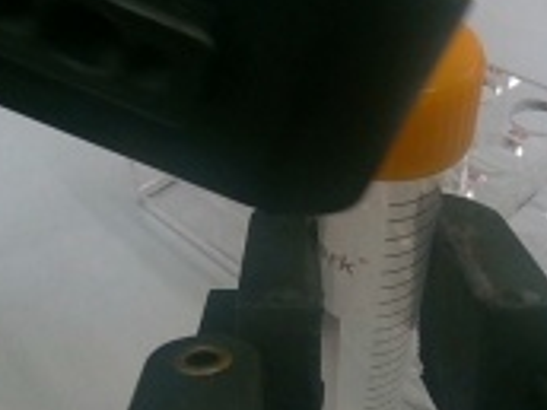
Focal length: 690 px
The camera sees the point at (71, 39) at a depth of 5.1 cm.
The camera sees the point at (87, 179) at a depth of 30.8 cm.
The camera sees the point at (144, 84) at a depth of 5.2 cm.
